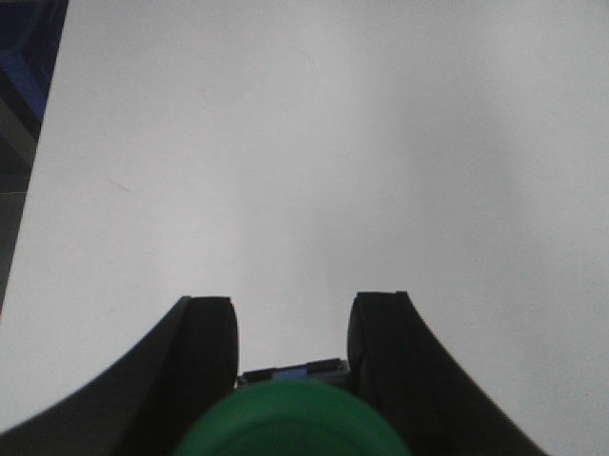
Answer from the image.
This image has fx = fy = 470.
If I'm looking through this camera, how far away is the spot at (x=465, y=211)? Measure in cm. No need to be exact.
25 cm
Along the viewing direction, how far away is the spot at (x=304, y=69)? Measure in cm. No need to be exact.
29 cm
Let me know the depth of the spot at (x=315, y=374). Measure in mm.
196 mm
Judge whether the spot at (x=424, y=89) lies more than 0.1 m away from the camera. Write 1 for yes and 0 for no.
1
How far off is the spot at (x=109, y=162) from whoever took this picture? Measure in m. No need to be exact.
0.26 m
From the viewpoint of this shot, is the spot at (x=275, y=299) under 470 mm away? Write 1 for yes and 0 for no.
1
